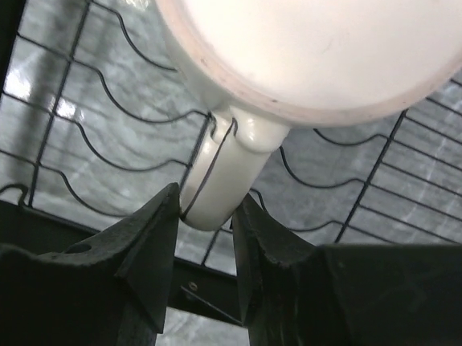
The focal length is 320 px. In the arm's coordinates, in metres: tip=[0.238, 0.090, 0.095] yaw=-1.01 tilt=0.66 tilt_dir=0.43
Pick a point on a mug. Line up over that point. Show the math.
Mug: at (284, 45)
Going straight down, the gripper lands at: (204, 190)
Gap right in the picture ≈ 0.019 m
Gap up in the picture ≈ 0.060 m
Picture right, in the arm's axes = (cos(yaw), sin(yaw)) = (cos(-1.01), sin(-1.01)) = (0.532, -0.847)
Picture up, in the arm's axes = (-sin(yaw), cos(yaw)) = (0.847, 0.532)
Move = gap right × picture right + gap up × picture up = 0.019 × (0.532, -0.847) + 0.060 × (0.847, 0.532) = (0.061, 0.016) m
Target = tip + move = (0.238, 0.090) + (0.061, 0.016) = (0.299, 0.106) m
Distance to move = √(0.061² + 0.016²) = 0.063 m
Lined up before the move (within 0.02 m)? 0.063 ≥ 0.02, so no
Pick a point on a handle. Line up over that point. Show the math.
Handle: at (240, 140)
Going straight down, the gripper lands at: (204, 190)
Gap right in the picture ≈ 0.009 m
Gap up in the picture ≈ 0.033 m
Picture right, in the arm's axes = (cos(yaw), sin(yaw)) = (cos(-1.01), sin(-1.01)) = (0.532, -0.847)
Picture up, in the arm's axes = (-sin(yaw), cos(yaw)) = (0.847, 0.532)
Move = gap right × picture right + gap up × picture up = 0.009 × (0.532, -0.847) + 0.033 × (0.847, 0.532) = (0.033, 0.010) m
Target = tip + move = (0.238, 0.090) + (0.033, 0.010) = (0.271, 0.100) m
Distance to move = √(0.033² + 0.010²) = 0.034 m
Lined up before the move (within 0.02 m)? 0.034 ≥ 0.02, so no
